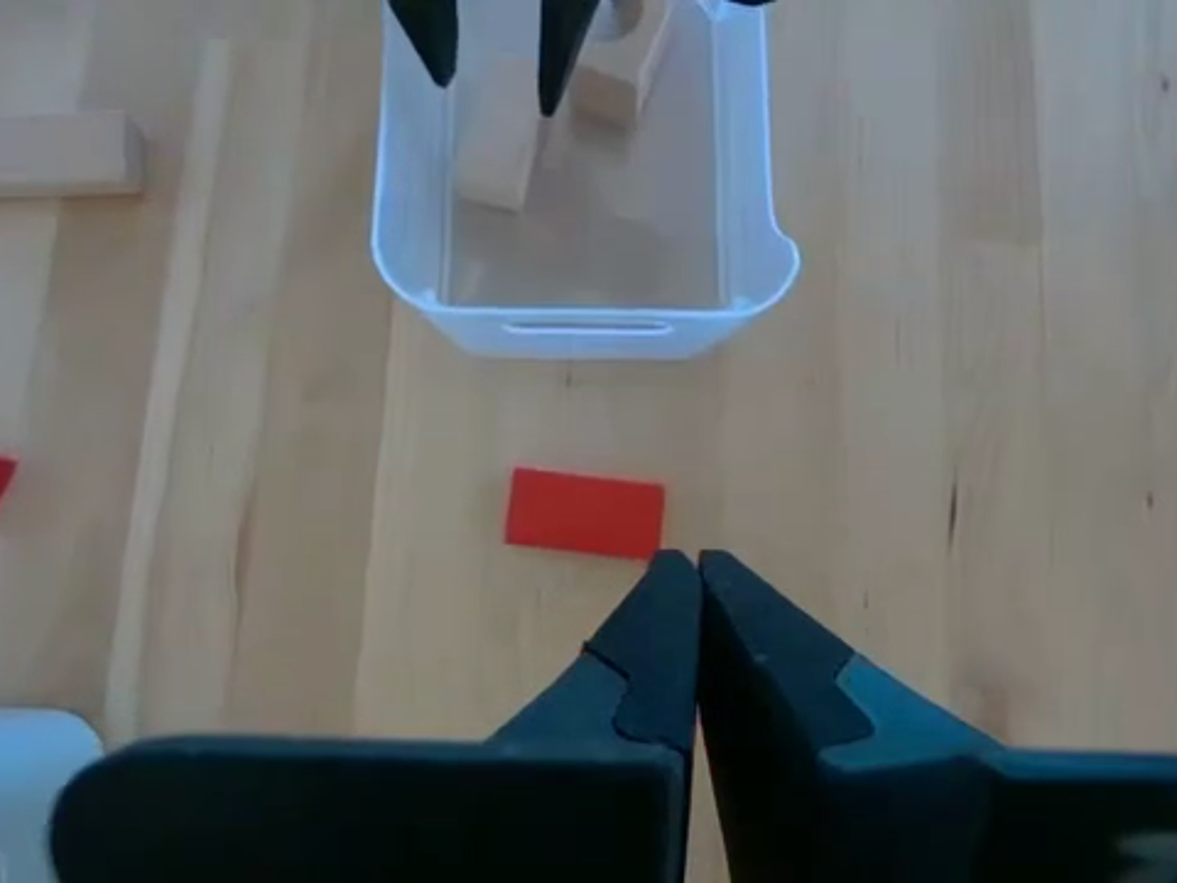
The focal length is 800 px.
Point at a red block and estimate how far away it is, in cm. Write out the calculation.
Location: (584, 513)
Opposite edges: (509, 504), (662, 523)
Size in pixels = sqrt((662 - 509)^2 + (523 - 504)^2) = 154 px
Actual size: about 6.0 cm
Depth = focal length * actual size / size in pixels = 800 * 6.0 / 154 = 31.2 cm
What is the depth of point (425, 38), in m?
0.277
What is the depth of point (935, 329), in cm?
34.7
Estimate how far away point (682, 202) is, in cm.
34.8
